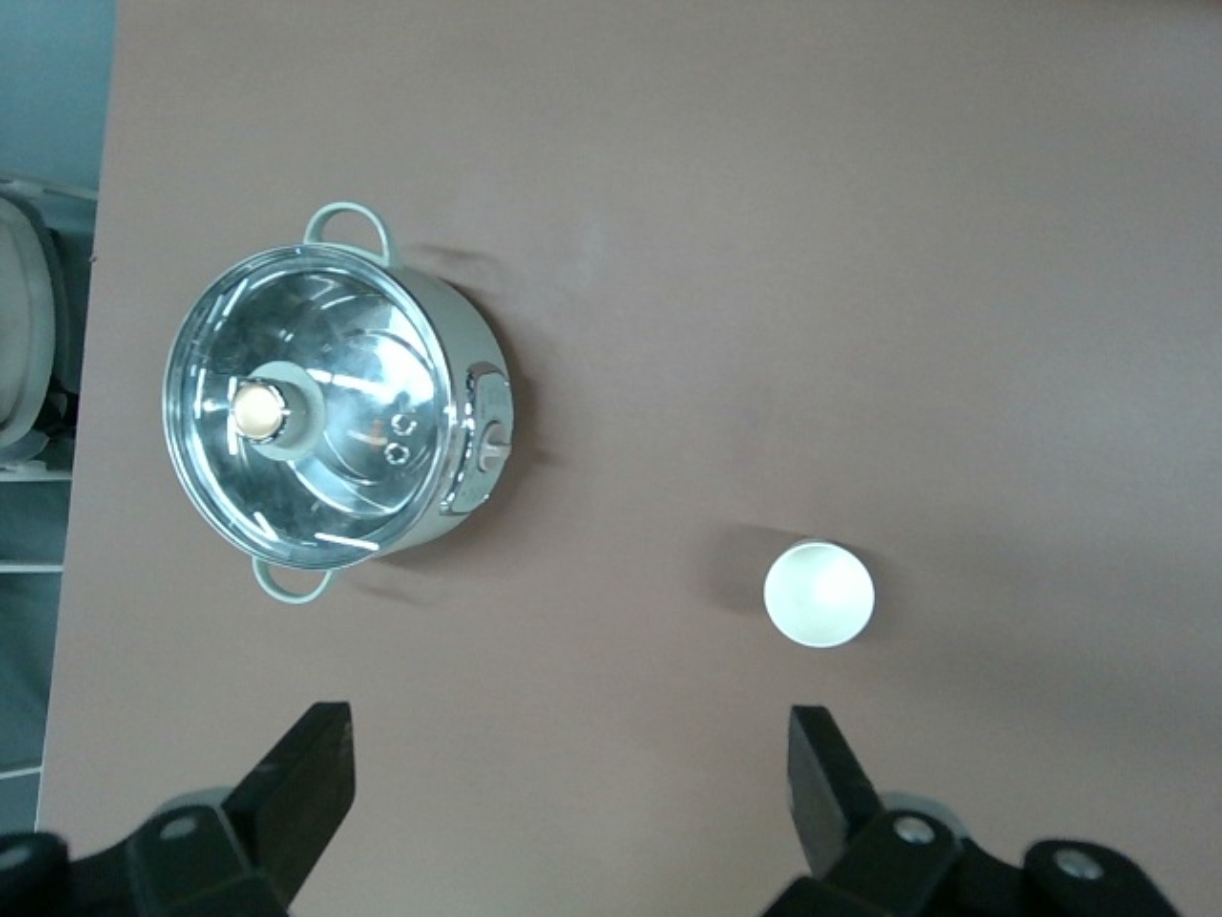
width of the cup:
8 centimeters
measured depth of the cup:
55 centimeters
